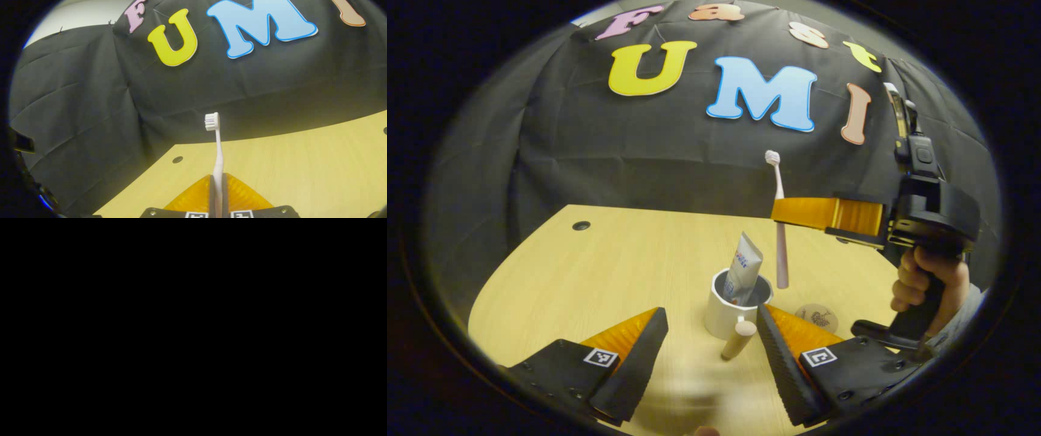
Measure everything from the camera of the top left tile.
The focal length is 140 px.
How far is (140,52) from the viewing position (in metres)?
0.80

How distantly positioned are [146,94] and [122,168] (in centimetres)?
65.3

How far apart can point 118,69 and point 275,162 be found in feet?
3.85

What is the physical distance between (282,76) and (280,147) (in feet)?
0.91

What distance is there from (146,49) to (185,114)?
0.51 meters

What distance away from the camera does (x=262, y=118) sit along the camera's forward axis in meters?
0.51

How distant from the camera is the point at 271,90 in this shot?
442mm

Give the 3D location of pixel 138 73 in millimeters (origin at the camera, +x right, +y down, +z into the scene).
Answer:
(-376, -270, 876)

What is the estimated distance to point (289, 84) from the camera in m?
0.39

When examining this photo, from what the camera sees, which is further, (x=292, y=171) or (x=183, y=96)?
(x=183, y=96)

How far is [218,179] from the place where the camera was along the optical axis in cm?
12.7

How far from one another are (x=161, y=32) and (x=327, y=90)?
0.82 m

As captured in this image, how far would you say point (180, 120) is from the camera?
31.46 inches

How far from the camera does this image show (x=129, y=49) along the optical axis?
2.820 feet

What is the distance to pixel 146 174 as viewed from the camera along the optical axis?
56.8 centimetres

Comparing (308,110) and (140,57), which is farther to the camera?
(140,57)

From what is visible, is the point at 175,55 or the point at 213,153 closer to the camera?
the point at 213,153

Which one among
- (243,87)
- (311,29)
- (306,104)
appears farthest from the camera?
(243,87)

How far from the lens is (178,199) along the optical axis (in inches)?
3.51

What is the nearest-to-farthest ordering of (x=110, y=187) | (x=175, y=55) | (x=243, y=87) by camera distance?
(x=243, y=87)
(x=175, y=55)
(x=110, y=187)

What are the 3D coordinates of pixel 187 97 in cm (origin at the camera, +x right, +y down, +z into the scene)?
(-3.0, -6.7, 70.7)

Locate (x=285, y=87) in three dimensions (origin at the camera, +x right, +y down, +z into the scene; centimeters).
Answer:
(30.8, -8.9, 40.1)

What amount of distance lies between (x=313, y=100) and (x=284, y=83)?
4.98 inches
